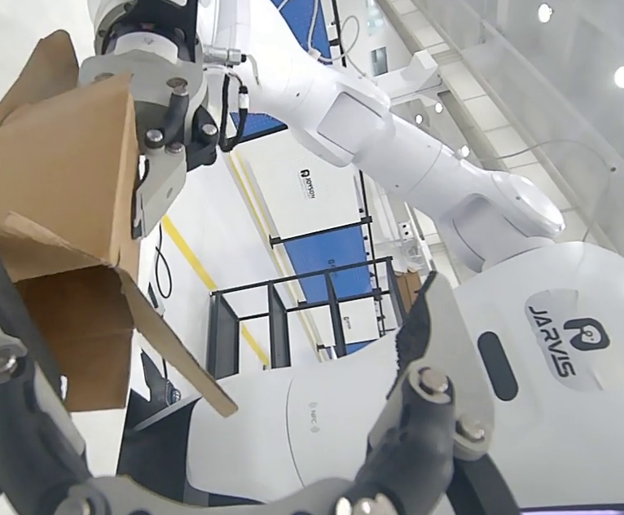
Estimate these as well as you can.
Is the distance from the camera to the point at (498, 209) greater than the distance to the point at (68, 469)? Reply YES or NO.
YES
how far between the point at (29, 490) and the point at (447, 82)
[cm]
around 616.8 centimeters
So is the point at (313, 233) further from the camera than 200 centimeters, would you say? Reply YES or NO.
YES
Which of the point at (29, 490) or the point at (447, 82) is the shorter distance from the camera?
the point at (29, 490)
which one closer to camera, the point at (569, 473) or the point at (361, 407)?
the point at (569, 473)
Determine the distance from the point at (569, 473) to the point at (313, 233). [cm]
around 378.6 centimeters
